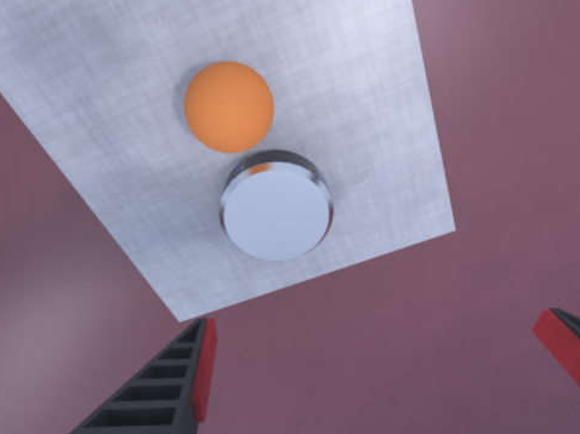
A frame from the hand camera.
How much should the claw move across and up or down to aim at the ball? 5.8 centimeters left / 4.9 centimeters up
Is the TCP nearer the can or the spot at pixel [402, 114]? the can
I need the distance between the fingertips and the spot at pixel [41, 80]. about 25.7 centimeters
